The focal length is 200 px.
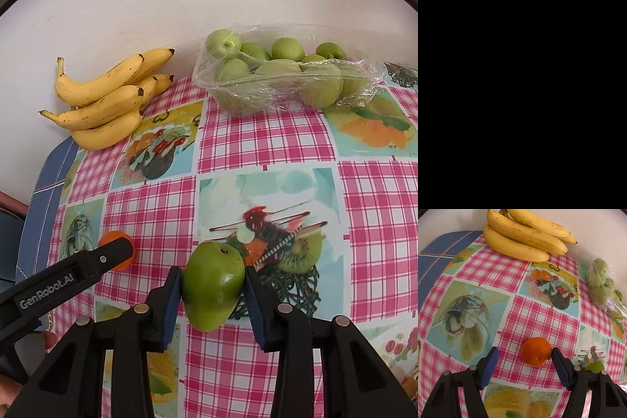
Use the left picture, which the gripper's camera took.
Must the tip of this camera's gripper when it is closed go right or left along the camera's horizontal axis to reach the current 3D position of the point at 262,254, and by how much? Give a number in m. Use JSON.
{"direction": "right", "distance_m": 0.037}

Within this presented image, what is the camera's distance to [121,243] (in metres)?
0.15

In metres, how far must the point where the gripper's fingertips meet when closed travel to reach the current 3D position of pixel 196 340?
0.06

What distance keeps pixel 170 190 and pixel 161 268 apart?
2.86 inches

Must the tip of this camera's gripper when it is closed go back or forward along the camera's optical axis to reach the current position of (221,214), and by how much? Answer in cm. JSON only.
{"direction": "forward", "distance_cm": 3.1}

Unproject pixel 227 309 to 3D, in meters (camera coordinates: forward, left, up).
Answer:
(0.097, -0.010, -0.054)

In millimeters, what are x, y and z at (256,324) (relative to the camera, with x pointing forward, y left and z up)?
(73, -20, -50)

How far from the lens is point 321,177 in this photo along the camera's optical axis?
13.5 cm

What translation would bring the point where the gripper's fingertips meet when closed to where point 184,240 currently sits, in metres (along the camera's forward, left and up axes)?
(0.037, 0.022, 0.018)

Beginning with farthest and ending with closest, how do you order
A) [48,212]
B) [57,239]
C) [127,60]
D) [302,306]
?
[48,212]
[57,239]
[127,60]
[302,306]

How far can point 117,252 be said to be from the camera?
13.9 cm

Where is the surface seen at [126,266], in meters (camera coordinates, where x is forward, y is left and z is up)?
(0.165, 0.076, -0.052)

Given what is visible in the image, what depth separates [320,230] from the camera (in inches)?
4.88

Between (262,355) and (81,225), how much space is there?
26.5cm

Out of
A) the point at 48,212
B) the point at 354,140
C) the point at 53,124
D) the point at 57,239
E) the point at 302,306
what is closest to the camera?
the point at 302,306

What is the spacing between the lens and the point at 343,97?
0.13 metres

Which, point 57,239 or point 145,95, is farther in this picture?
point 57,239

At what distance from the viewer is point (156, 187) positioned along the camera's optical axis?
19.5 centimetres

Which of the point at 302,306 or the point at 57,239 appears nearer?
the point at 302,306

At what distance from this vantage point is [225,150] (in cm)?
17.7

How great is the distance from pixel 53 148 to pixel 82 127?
13.59 inches

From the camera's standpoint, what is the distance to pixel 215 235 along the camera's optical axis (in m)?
0.15

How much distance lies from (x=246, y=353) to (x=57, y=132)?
60.9cm

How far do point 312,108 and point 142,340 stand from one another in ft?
0.72

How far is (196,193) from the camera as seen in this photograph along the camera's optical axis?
17.4 cm

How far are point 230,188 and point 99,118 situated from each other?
217mm

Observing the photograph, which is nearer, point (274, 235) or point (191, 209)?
point (274, 235)
